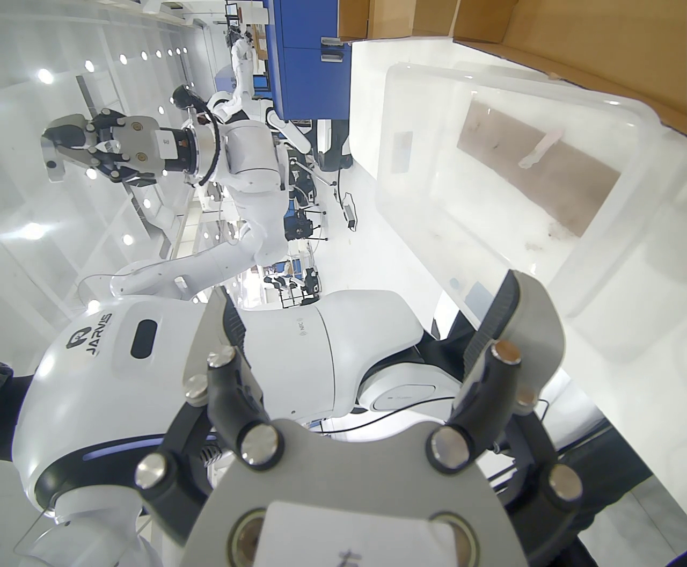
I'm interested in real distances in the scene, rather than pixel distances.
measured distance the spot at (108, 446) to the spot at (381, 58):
74.1 cm
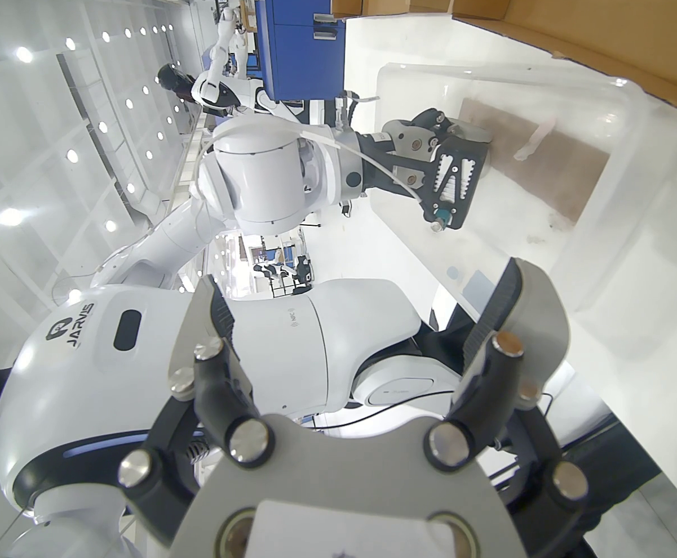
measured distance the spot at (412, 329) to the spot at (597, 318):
30.3 cm
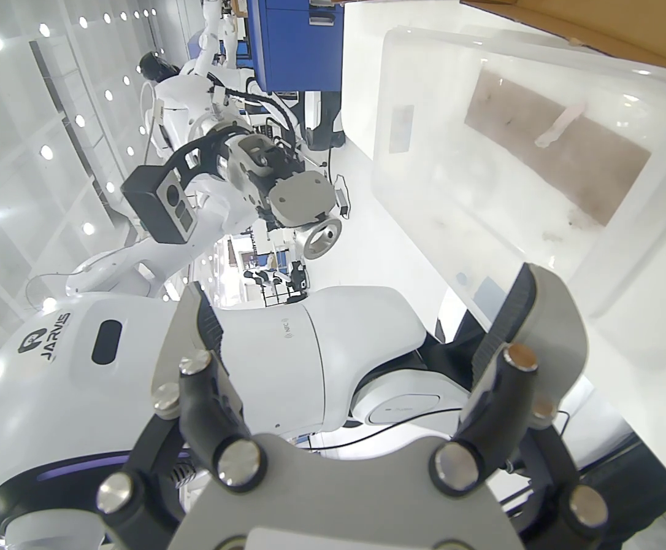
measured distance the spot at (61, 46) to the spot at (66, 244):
285.0 cm
